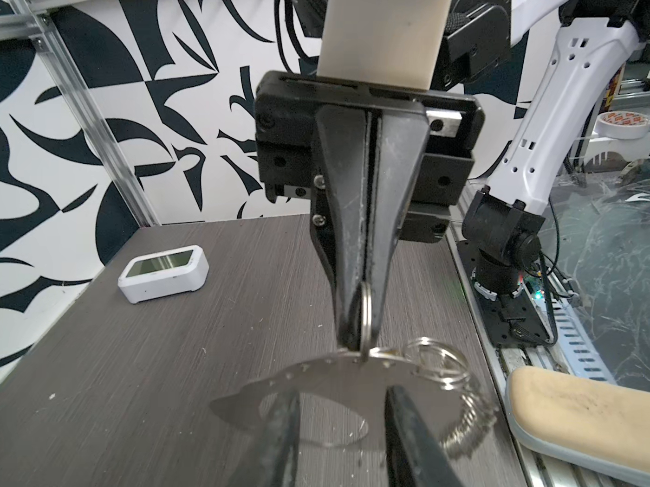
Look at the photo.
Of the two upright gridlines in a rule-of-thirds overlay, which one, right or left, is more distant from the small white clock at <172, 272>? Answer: right
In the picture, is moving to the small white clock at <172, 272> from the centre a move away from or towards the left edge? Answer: towards
